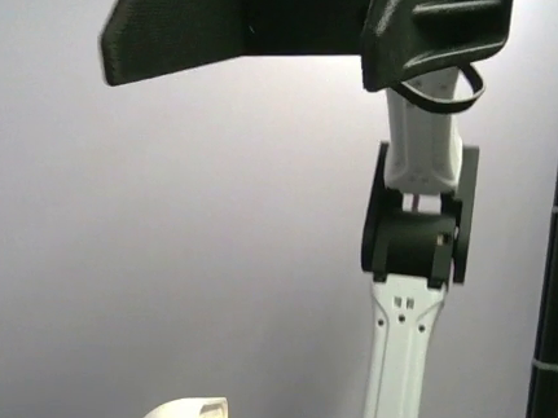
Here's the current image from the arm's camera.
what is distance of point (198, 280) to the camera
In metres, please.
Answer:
0.771m
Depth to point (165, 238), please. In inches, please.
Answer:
30.5in
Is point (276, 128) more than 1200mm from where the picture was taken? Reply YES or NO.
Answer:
NO
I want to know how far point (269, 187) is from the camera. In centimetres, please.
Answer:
76.8cm
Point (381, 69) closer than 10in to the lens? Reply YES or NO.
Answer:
YES
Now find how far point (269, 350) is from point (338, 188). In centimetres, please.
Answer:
24.0cm
